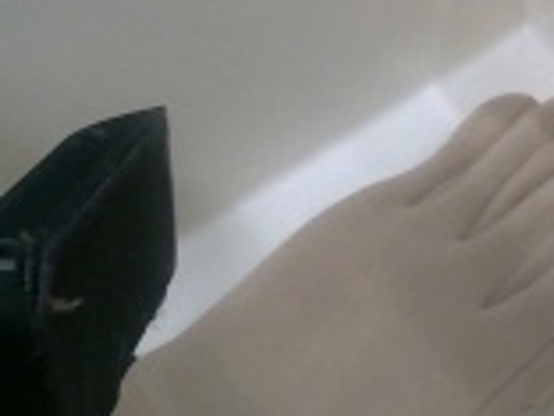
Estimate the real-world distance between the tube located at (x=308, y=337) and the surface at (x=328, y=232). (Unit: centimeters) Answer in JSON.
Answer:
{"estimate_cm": null}
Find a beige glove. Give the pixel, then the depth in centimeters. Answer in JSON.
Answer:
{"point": [424, 300], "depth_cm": 23.6}
